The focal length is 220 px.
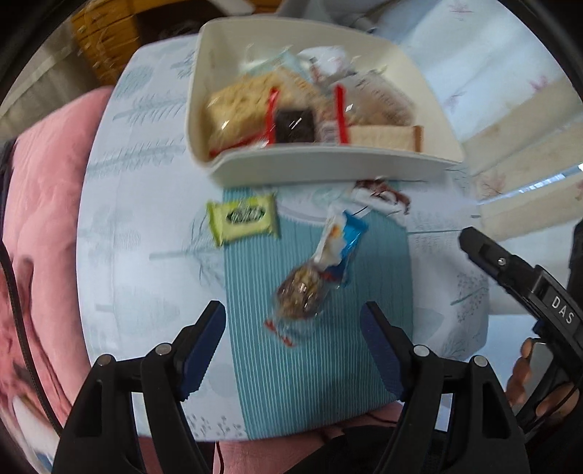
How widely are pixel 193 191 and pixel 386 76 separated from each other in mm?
379

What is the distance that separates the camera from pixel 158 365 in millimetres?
56

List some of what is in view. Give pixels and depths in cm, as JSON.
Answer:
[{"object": "yellow-green packet", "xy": [243, 219], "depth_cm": 22.0}, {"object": "blue packet", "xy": [341, 244], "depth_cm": 22.8}, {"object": "white bin", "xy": [328, 168], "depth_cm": 21.4}, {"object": "brown-and-white packet", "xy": [380, 194], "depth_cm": 25.6}, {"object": "teal striped mat", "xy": [310, 384], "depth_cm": 22.1}]

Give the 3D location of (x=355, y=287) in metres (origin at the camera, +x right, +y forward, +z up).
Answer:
(0.074, 0.246, -0.046)

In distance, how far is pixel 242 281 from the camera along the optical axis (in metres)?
0.224

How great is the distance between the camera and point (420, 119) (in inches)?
10.29

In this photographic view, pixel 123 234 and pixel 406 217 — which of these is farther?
pixel 406 217

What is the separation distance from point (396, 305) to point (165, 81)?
46.6cm

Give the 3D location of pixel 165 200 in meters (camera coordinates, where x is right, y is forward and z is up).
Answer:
(-0.139, 0.220, 0.052)

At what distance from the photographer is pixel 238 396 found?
0.669 feet

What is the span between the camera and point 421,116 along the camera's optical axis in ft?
0.845

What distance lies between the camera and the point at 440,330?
10.39 inches

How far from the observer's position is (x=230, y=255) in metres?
0.226

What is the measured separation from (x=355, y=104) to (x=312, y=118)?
88 millimetres

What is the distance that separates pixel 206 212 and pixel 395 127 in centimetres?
23.7

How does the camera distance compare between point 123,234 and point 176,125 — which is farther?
point 176,125

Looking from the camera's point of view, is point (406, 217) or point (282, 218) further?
point (406, 217)

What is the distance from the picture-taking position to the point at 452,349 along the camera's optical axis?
0.266 metres
